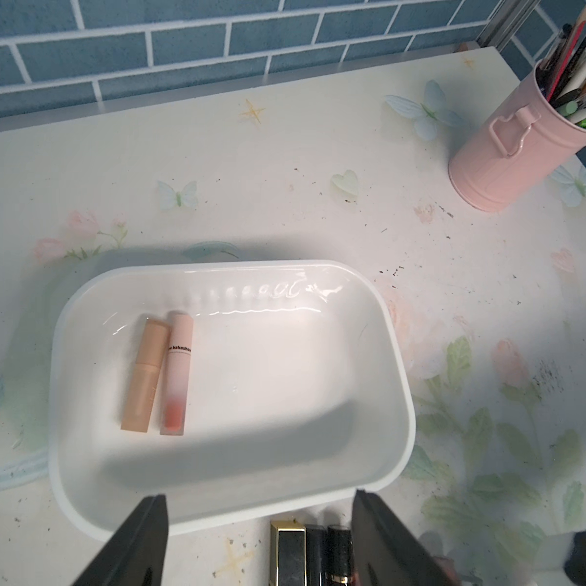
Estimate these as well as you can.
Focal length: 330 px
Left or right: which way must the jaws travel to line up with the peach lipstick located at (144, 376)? left
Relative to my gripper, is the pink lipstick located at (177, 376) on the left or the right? left
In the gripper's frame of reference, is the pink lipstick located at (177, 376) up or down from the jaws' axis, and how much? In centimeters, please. down by 7.4 cm
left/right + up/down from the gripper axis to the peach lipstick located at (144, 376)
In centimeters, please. left by 9.0 cm; down by 7.0 cm
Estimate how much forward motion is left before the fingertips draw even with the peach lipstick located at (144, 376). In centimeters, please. 14.8 cm
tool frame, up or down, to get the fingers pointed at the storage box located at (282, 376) down
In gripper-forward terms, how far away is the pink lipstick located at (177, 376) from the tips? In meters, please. 0.153 m
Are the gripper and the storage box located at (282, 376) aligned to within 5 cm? no
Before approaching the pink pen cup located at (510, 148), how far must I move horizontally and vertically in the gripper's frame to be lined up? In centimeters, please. right by 26.7 cm; up by 7.8 cm
